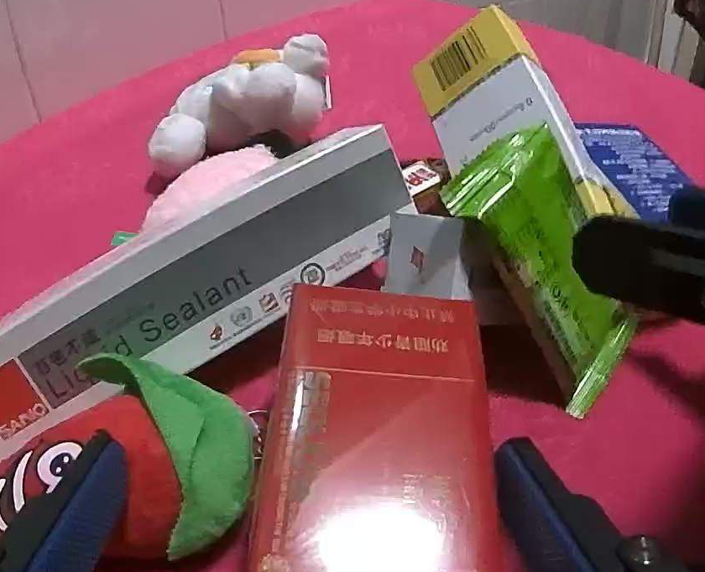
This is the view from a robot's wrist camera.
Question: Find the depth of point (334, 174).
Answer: The depth of point (334, 174) is 6.6 inches.

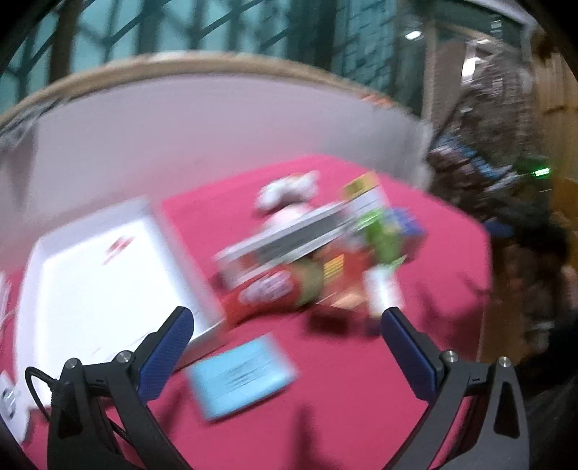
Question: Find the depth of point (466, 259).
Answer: The depth of point (466, 259) is 14.7 inches.

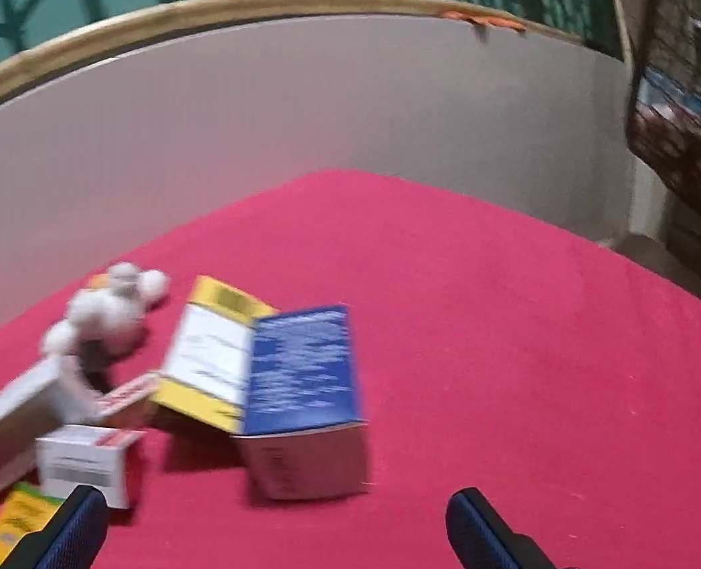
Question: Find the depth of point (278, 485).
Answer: The depth of point (278, 485) is 6.5 inches.

